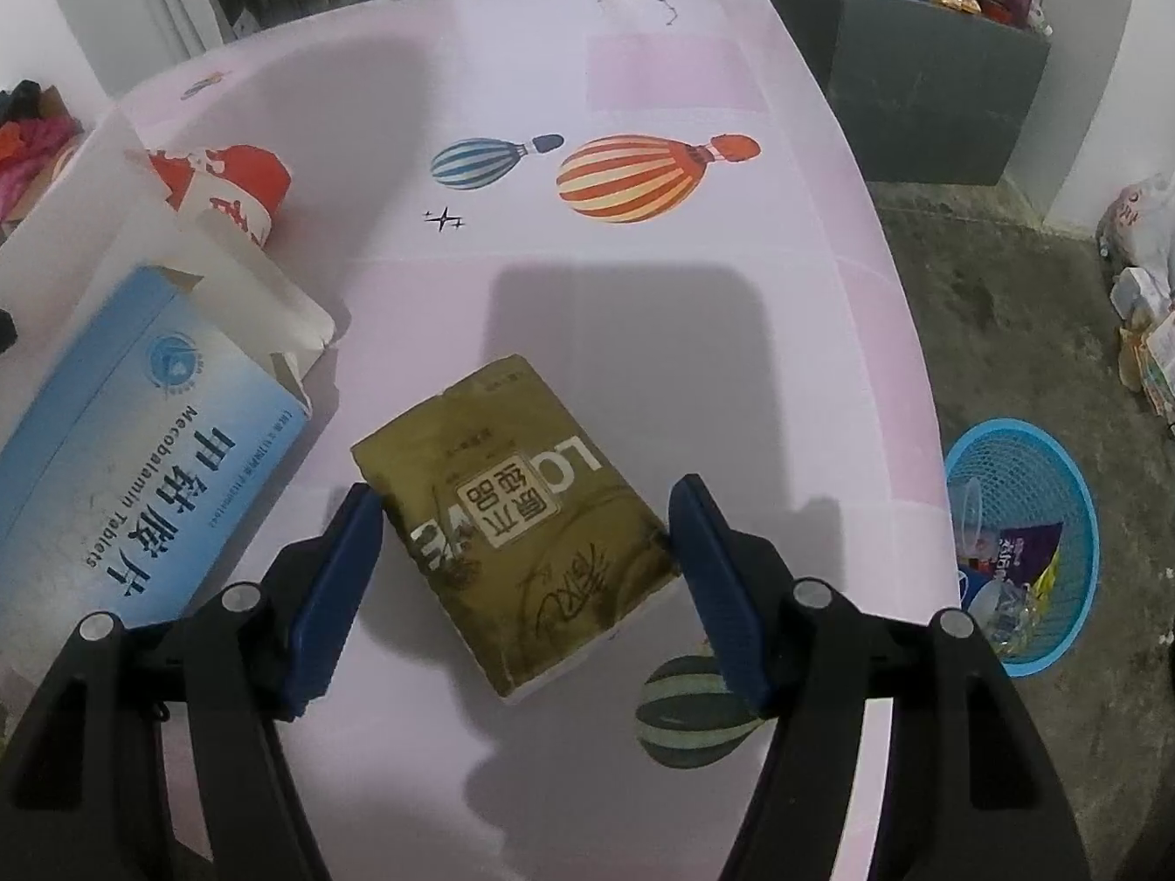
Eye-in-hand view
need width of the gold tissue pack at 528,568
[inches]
Just about 1.9in.

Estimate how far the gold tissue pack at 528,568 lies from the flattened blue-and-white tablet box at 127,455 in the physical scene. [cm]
11.5cm or so.

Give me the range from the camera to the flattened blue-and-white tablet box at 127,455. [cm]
Approximately 12.1cm.

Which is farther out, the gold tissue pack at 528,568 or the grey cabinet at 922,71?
My answer is the grey cabinet.

